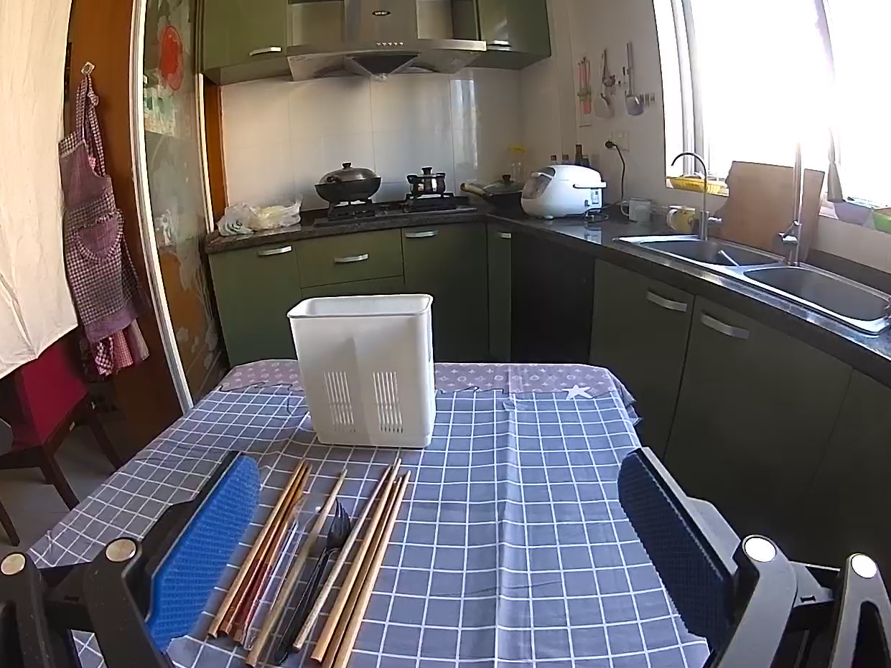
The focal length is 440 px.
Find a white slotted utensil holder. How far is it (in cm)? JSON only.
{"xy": [365, 368], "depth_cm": 43.8}
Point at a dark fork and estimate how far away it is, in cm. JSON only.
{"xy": [330, 543], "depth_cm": 34.2}
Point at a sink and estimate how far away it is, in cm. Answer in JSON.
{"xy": [796, 283], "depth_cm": 82.8}
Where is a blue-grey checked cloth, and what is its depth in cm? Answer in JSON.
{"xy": [546, 508], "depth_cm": 37.1}
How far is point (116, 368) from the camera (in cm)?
126.1
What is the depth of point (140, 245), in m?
1.15
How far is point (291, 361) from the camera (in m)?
0.71
